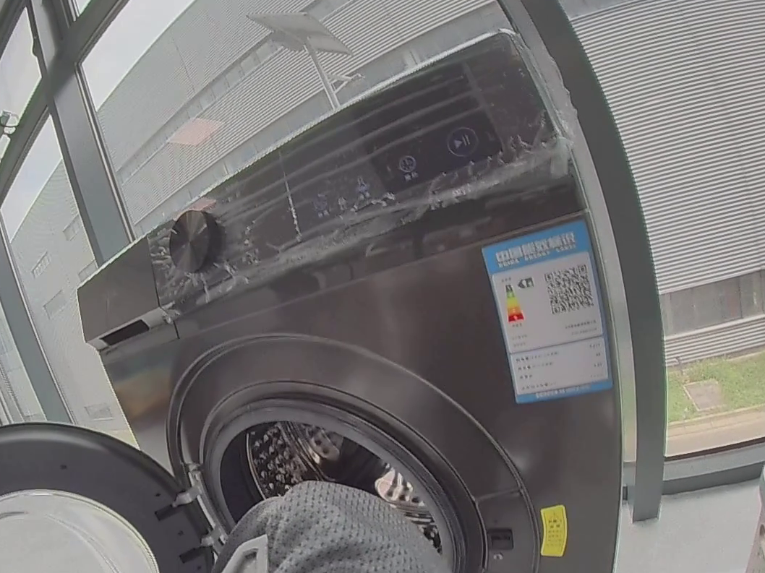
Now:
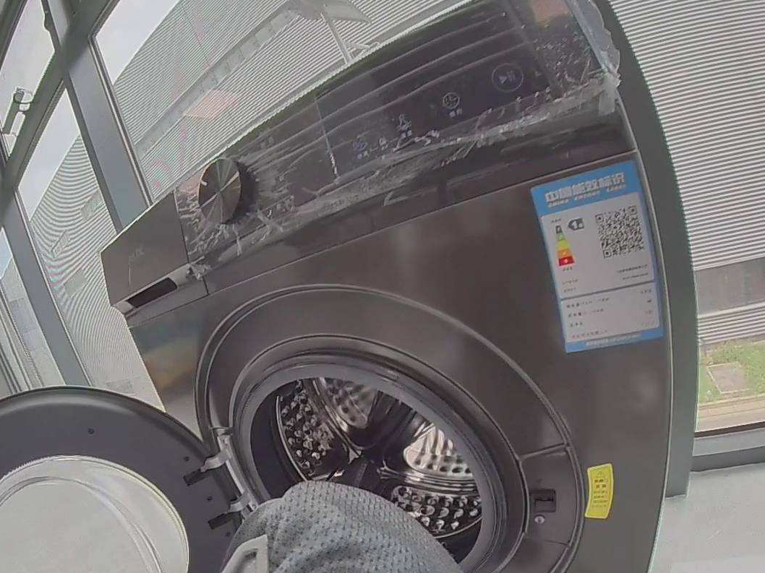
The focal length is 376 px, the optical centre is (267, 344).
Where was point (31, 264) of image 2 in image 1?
[11, 287]
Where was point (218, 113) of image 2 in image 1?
[198, 146]
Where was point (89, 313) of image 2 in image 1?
[67, 338]
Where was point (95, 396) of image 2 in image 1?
[69, 432]
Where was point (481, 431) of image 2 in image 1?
[438, 474]
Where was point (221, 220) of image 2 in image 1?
[190, 269]
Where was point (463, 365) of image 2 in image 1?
[420, 413]
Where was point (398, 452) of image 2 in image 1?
[371, 483]
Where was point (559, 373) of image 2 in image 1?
[511, 422]
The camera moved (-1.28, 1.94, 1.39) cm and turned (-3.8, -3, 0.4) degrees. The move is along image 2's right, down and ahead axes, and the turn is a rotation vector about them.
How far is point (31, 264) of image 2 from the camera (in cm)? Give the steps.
In image 1: (11, 287)
Lens distortion: too large to triangulate
Estimated depth ≈ 235.3 cm
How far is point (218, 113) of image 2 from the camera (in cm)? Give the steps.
In image 1: (198, 146)
Lens distortion: too large to triangulate
Estimated depth ≈ 107.9 cm
